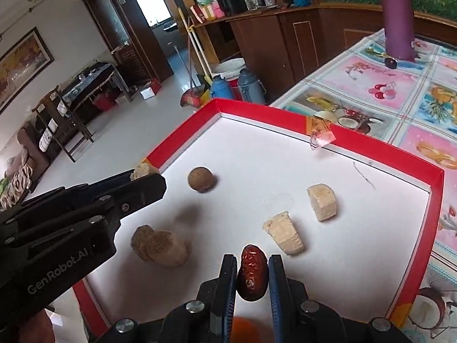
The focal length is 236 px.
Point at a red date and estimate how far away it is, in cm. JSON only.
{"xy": [252, 277], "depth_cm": 11.3}
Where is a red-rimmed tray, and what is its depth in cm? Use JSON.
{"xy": [434, 187], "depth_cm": 15.0}
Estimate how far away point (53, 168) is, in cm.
266.4
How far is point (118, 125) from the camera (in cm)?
253.2
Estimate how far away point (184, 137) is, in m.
0.257
